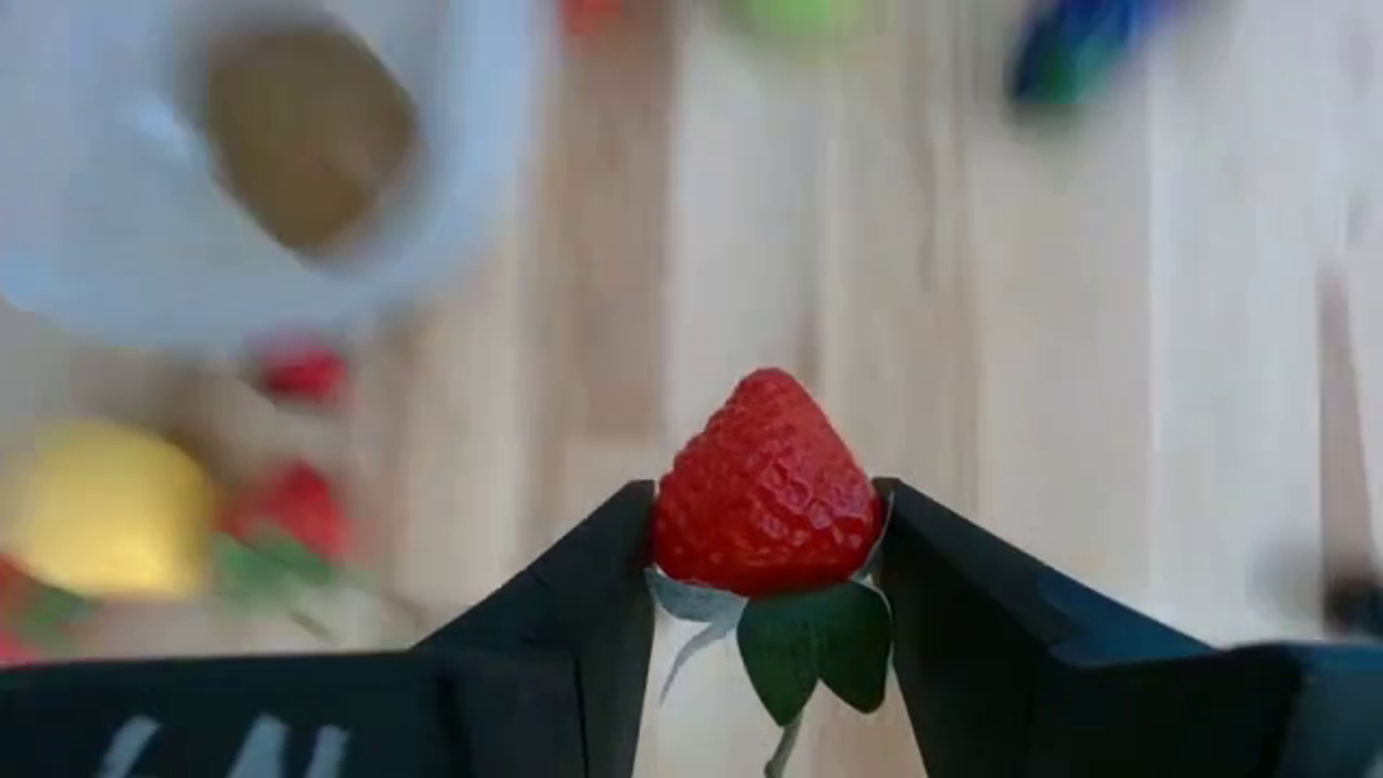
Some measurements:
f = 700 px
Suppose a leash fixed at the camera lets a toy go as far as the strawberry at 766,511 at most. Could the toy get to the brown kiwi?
no
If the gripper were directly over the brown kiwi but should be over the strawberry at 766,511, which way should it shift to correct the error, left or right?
right
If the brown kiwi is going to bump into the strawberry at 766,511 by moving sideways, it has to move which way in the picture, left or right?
right
